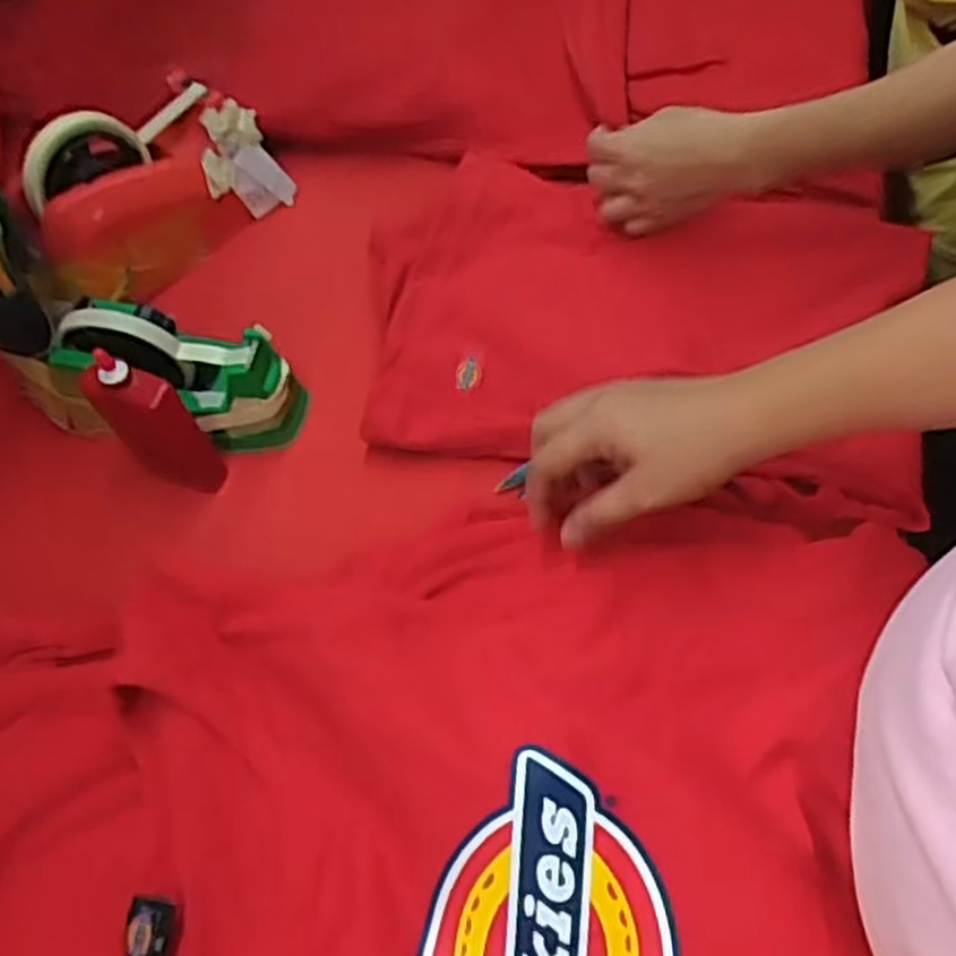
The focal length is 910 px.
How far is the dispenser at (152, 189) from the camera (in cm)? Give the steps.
Edge pixels: (38, 244), (259, 120)
Actual size ≈ 18.8 cm
Apparent size = √((259 - 38)² + (244 - 120)²) = 253 px
Depth = focal length · actual size / apparent size = 910 · 18.8 / 253 = 67.6 cm
